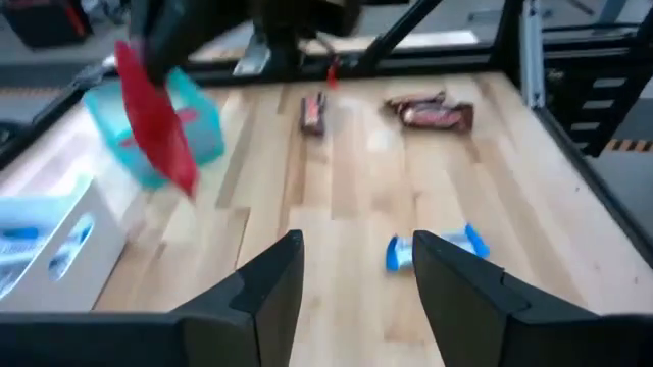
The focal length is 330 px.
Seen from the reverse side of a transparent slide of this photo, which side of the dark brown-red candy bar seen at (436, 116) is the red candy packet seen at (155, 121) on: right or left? right
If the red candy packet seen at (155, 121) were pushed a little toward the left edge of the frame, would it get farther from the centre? yes
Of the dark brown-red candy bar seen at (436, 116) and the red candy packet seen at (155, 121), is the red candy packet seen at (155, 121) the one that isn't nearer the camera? no
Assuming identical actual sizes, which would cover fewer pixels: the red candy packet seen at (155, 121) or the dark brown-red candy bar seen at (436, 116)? the dark brown-red candy bar
